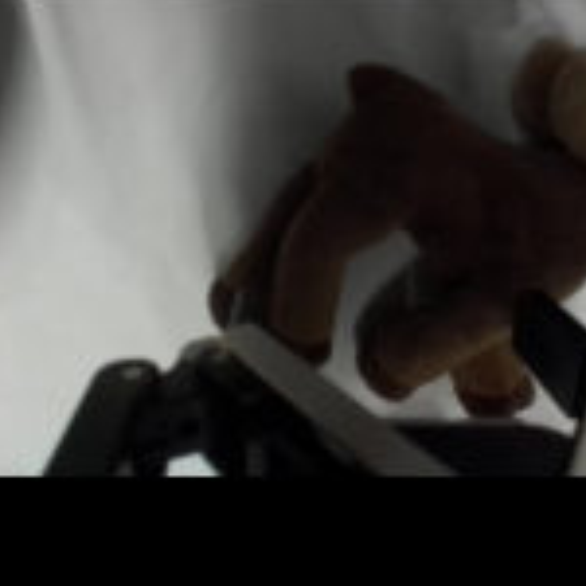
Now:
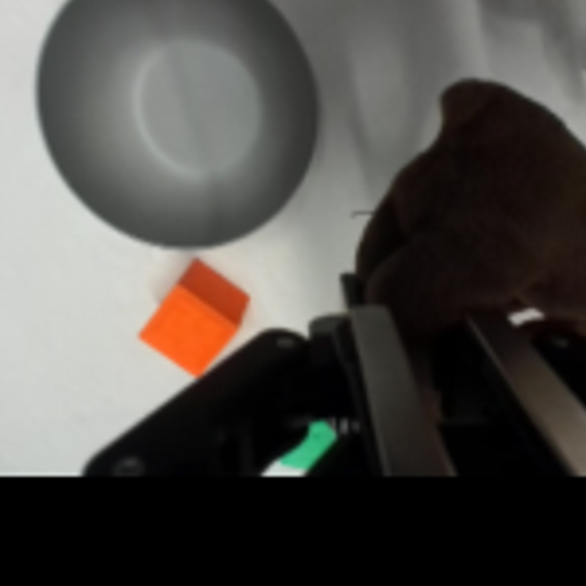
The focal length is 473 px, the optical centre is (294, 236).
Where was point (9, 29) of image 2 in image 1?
out of view
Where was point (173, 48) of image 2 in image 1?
out of view
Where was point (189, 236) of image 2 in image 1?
out of view
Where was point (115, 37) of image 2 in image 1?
out of view
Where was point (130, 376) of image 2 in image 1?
out of view
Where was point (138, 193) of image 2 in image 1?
out of view
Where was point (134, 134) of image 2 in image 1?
out of view
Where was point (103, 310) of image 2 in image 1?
out of view
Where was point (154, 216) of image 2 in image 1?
out of view
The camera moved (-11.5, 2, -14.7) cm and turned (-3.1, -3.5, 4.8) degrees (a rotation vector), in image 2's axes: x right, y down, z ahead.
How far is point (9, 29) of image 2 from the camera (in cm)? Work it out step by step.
Same point in image 1: out of view, so can't triangulate
Depth ~ 33.9 cm
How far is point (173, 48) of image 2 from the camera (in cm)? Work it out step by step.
Same point in image 1: out of view, so can't triangulate
Depth ~ 33.3 cm
